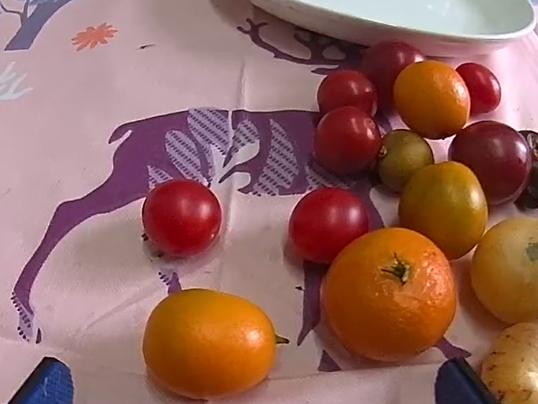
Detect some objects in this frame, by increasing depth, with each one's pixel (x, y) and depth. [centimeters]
1. red cherry tomato: [324, 221], 15.6 cm
2. red cherry tomato: [181, 217], 15.7 cm
3. small green fruit: [402, 153], 17.9 cm
4. red cherry tomato: [347, 140], 18.0 cm
5. red cherry tomato: [341, 87], 19.7 cm
6. red cherry tomato: [382, 62], 20.2 cm
7. red cherry tomato: [484, 88], 21.5 cm

